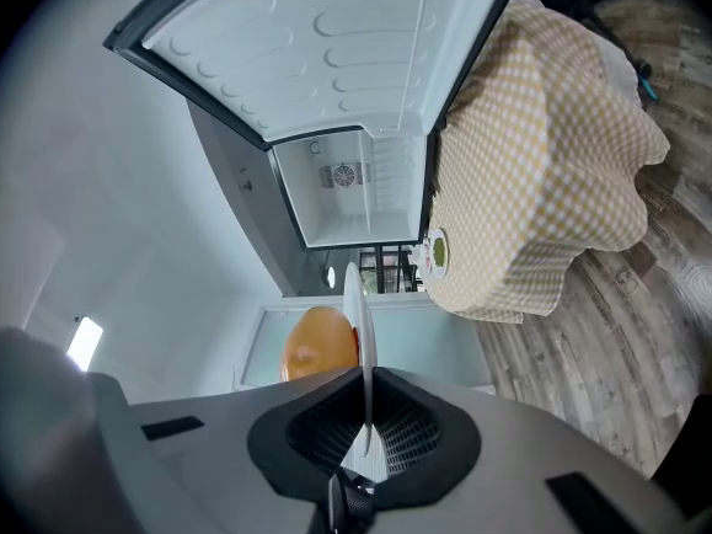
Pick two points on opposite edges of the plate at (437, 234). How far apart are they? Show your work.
Physical span ≈ 15.6 cm
Edge pixels: (437, 229), (441, 278)
Apparent span = sqrt((441 - 437)^2 + (278 - 229)^2) = 49 px
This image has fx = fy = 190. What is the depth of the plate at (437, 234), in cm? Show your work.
Distance from the camera = focal length * physical span / apparent span = 190 * 15.6 / 49 = 60.5 cm
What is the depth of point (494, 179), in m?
0.250
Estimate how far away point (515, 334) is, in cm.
113.3
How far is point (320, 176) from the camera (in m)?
0.687
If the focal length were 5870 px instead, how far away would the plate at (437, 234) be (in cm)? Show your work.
Distance from the camera = focal length * physical span / apparent span = 5870 * 15.6 / 49 = 1868.8 cm
